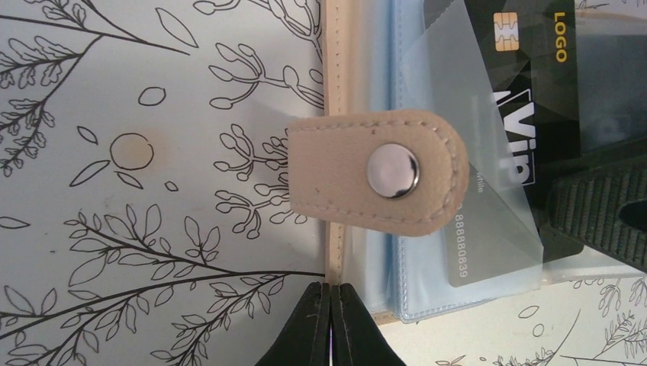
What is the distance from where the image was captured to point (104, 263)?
0.253ft

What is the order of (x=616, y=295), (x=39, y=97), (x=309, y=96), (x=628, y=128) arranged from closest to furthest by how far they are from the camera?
1. (x=39, y=97)
2. (x=309, y=96)
3. (x=628, y=128)
4. (x=616, y=295)

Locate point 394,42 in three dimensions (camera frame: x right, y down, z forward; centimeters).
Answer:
(1.9, -3.8, 8.9)

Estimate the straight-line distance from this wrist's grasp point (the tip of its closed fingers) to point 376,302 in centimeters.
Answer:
1.5

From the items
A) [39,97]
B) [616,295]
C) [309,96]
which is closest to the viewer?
[39,97]

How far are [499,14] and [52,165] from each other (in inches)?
4.80

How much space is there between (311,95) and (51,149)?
6.2cm

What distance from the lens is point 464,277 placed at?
0.338 ft

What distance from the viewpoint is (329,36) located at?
91mm

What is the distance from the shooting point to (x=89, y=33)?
72 mm

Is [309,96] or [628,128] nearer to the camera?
[309,96]

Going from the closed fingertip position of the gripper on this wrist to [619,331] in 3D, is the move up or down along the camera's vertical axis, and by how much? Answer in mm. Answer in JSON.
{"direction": "down", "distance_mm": 37}

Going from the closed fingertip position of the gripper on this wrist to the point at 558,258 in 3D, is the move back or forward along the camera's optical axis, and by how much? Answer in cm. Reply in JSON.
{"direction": "forward", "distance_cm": 2.5}

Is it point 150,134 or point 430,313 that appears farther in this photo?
point 430,313

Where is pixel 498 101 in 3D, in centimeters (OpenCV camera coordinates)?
(5.2, -2.4, 9.9)

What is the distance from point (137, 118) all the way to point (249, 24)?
0.118 ft

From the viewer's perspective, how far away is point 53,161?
0.235 ft

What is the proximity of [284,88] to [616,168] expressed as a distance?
0.304 ft

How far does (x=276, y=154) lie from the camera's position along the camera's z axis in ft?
0.294

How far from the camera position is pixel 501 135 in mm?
101

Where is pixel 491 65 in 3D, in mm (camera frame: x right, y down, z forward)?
(49, -35, 97)

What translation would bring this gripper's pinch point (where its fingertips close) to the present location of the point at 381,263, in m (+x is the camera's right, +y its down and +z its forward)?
(0.015, -0.010, 0.003)

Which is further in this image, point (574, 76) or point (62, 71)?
point (574, 76)

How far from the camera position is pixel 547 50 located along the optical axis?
10.1cm

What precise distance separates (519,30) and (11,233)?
0.461 feet

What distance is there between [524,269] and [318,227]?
72 millimetres

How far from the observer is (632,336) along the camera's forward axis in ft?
0.533
